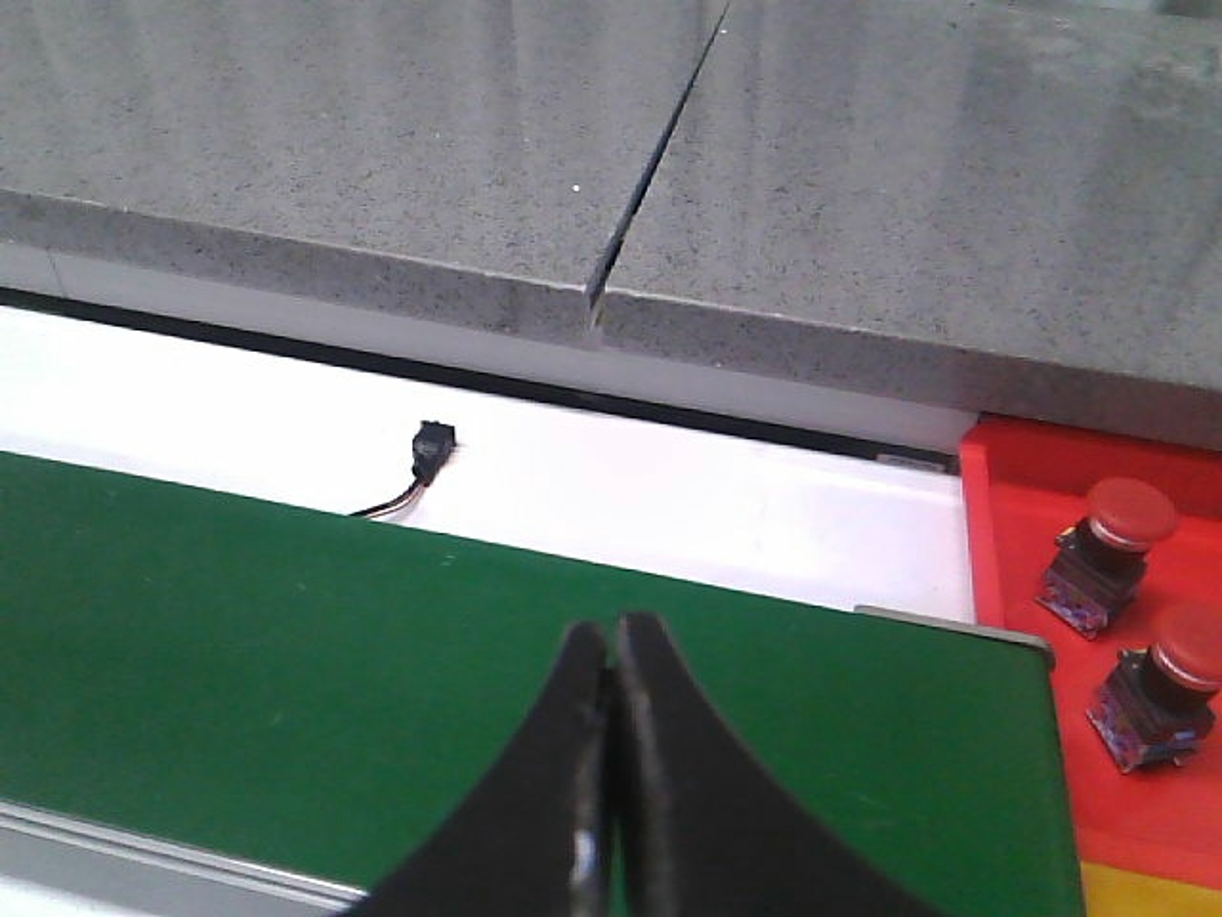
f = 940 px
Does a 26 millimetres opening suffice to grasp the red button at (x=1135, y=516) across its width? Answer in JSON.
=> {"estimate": false}
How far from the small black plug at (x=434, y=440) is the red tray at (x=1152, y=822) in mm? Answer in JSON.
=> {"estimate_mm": 388}
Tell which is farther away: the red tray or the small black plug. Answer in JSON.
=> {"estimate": "small black plug"}
